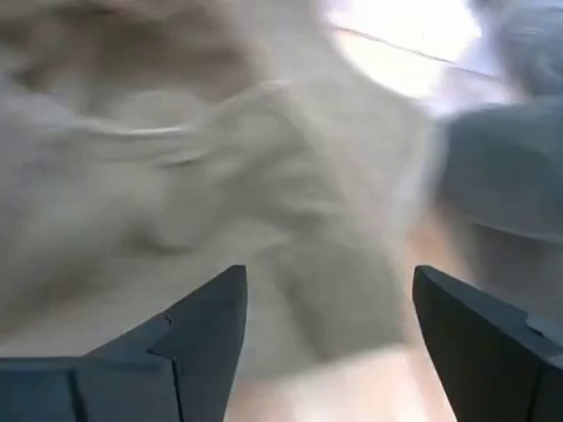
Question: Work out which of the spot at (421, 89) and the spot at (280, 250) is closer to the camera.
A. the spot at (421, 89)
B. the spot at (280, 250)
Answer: B. the spot at (280, 250)

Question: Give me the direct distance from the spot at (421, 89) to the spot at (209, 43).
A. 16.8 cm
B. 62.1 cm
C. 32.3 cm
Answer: A. 16.8 cm

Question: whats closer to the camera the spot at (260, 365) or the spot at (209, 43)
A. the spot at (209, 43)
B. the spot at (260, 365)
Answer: B. the spot at (260, 365)

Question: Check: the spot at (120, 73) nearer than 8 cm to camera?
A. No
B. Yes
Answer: A. No

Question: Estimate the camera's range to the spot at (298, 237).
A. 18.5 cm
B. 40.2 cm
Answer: A. 18.5 cm

